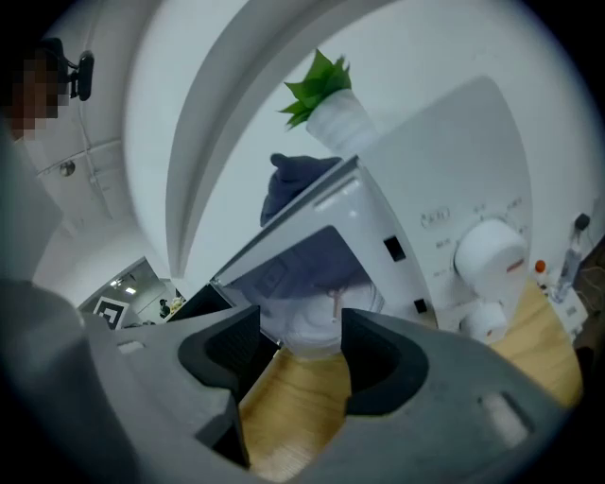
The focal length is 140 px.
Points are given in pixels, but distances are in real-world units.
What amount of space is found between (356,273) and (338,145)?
26.1 centimetres

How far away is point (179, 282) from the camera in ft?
6.514

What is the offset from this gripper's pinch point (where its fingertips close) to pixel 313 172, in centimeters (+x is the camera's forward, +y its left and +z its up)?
(2.9, -2.0, 12.0)

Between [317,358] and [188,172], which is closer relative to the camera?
[317,358]

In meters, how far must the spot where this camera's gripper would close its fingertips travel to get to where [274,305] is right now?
0.285

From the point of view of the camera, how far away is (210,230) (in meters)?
0.765

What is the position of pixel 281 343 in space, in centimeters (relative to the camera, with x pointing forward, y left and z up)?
(30.7, 4.8, -25.7)

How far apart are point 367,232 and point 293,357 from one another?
0.327m

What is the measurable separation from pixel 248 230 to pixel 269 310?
0.393 metres

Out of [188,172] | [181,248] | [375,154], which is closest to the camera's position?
[375,154]

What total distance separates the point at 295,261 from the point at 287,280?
7.1cm

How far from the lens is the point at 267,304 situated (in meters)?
0.347

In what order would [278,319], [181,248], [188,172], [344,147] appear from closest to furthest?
[344,147] → [278,319] → [188,172] → [181,248]

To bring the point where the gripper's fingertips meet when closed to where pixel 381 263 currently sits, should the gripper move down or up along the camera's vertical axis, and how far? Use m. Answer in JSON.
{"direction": "up", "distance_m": 0.033}

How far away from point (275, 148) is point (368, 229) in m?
0.415

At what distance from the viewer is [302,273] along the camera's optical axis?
1.533 ft

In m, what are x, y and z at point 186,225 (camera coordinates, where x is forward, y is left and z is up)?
(0.891, 0.841, 0.105)

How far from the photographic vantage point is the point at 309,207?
0.111 metres

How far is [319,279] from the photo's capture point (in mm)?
404

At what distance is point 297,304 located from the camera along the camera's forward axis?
1.187 feet

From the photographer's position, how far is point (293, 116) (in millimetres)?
194

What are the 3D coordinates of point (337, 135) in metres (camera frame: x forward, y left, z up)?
(0.188, -0.057, 0.160)

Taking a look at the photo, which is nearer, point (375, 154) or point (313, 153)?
point (375, 154)

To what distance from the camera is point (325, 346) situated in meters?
0.236

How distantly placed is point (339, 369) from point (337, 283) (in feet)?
0.608

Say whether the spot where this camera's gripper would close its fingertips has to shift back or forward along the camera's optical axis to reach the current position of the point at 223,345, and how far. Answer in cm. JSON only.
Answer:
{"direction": "back", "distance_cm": 5.5}

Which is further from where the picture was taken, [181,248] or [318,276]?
[181,248]
